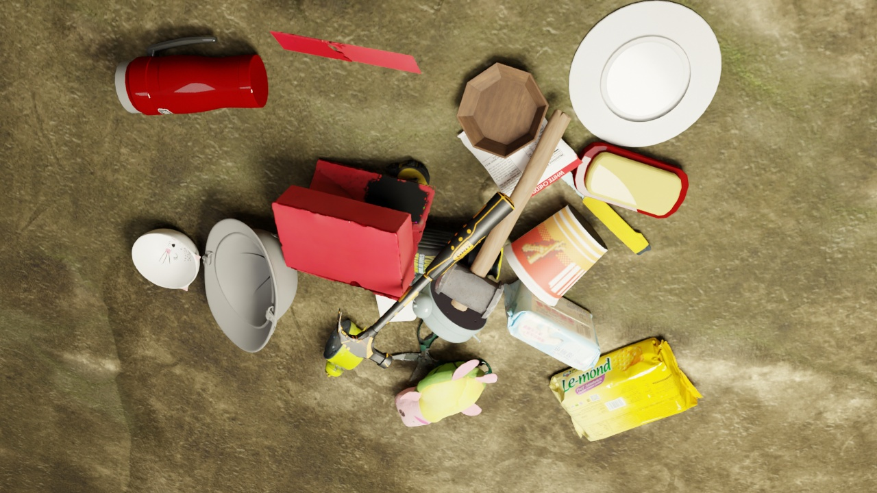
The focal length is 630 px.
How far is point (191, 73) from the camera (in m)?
0.877
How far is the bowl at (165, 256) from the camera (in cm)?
111.0
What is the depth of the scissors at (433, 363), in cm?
118.8
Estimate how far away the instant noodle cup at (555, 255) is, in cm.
99.9
